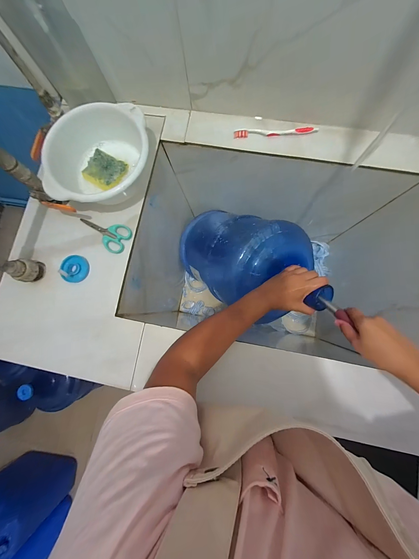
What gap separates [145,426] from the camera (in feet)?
0.662

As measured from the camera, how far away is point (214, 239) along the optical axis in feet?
1.832

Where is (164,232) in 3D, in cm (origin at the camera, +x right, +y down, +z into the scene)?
(-12.7, -13.1, 60.8)

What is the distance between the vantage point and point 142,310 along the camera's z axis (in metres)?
0.560

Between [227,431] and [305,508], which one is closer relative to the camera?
[305,508]

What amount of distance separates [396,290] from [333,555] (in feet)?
2.047

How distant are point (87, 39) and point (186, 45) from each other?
198mm

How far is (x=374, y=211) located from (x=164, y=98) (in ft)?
2.009

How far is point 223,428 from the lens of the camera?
23.4 cm

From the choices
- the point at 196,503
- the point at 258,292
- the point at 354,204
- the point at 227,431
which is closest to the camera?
the point at 196,503

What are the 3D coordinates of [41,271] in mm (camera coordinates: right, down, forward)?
(-358, -18, 462)

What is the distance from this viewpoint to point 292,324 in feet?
2.618

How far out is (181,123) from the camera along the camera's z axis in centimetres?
50.5

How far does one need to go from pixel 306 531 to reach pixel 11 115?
122.7 centimetres

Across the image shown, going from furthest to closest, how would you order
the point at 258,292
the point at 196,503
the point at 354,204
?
the point at 354,204
the point at 258,292
the point at 196,503

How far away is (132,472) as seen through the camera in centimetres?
16.3

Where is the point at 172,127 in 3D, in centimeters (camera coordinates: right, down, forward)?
(-8.8, -35.5, 50.8)

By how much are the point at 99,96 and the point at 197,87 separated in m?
0.224

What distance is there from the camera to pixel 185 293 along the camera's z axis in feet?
2.759

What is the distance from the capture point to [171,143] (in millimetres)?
514

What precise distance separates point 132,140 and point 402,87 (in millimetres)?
521

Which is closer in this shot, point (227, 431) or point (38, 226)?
point (227, 431)
